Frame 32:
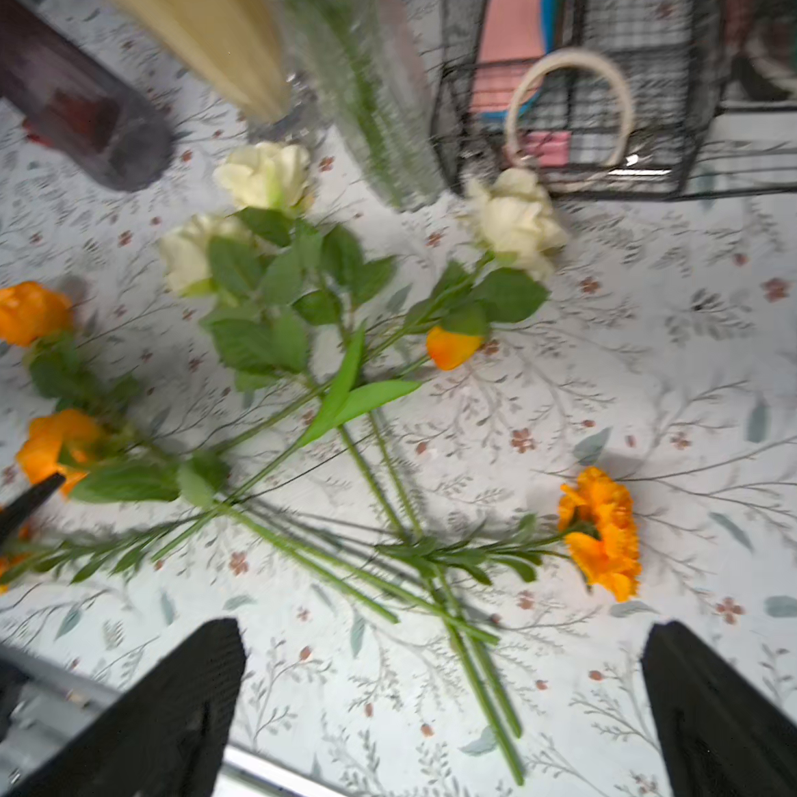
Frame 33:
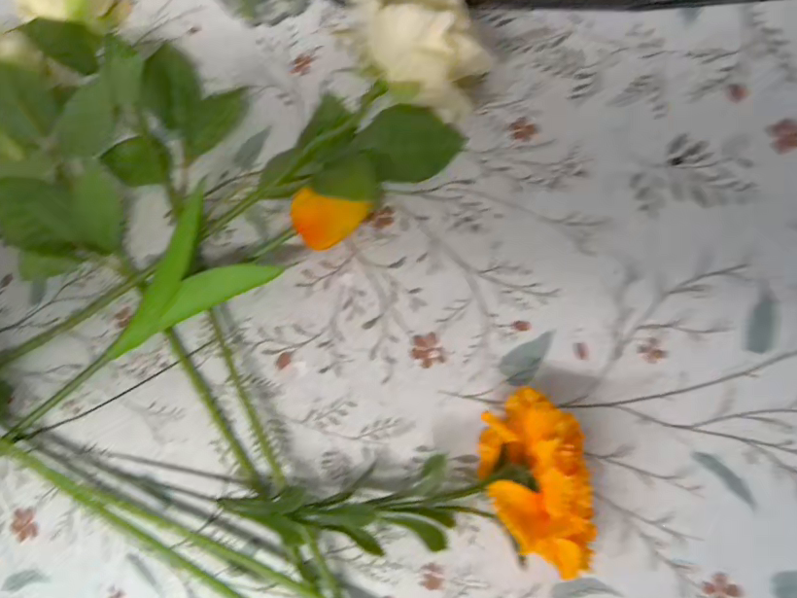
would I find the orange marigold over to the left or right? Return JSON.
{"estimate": "right"}

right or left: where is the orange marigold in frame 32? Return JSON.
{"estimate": "right"}

